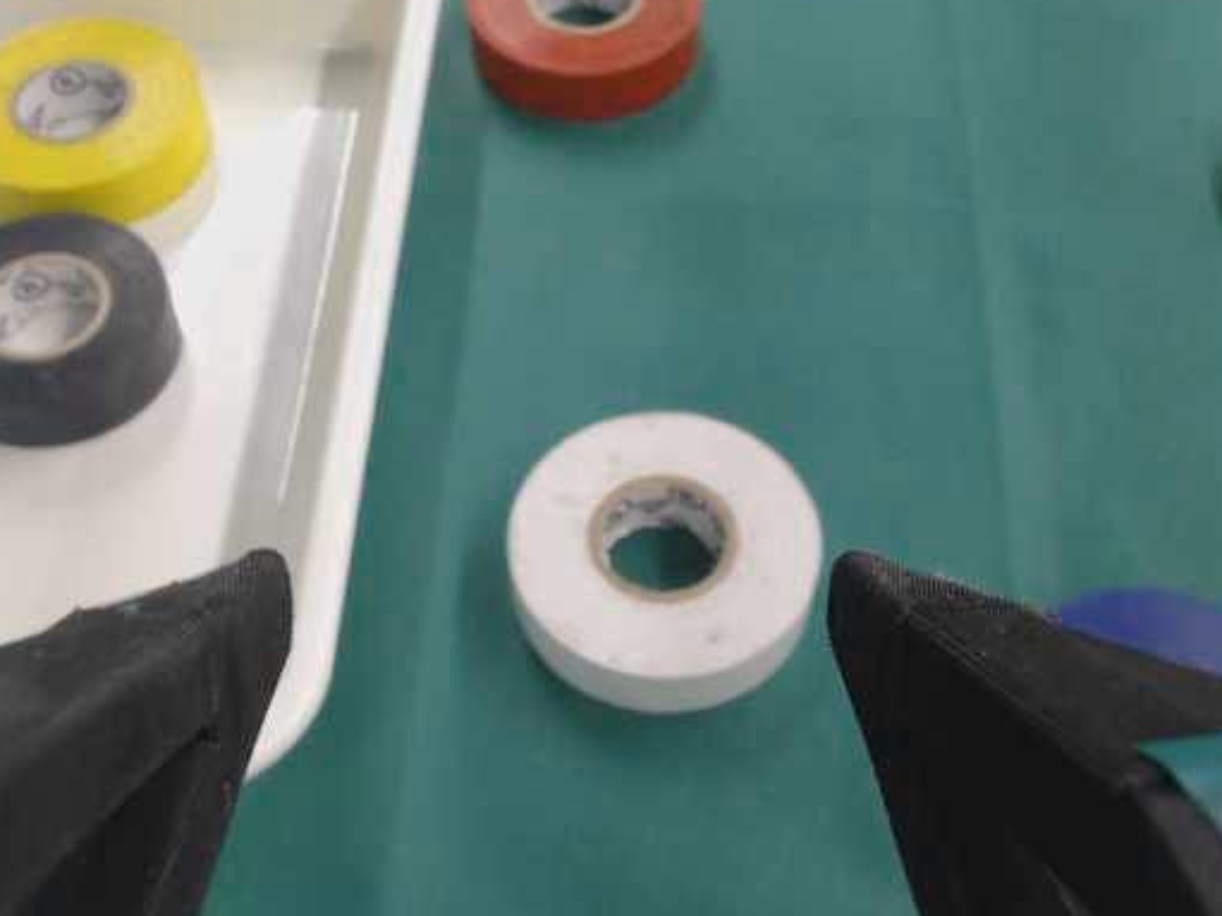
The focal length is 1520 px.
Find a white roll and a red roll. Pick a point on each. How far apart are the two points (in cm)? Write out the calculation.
White roll: at (651, 651), depth ≈ 35.6 cm
Red roll: at (577, 41), depth ≈ 46.8 cm
Gap in the image plane ≈ 17.9 cm
Depth gap = 46.8 − 35.6 = 11.2 cm
Distance = √(gap in the image plane² + depth gap²) = √(17.9² + 11.2²) = 21.1 cm
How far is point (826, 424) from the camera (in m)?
0.412
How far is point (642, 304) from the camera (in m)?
0.436
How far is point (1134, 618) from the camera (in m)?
0.358
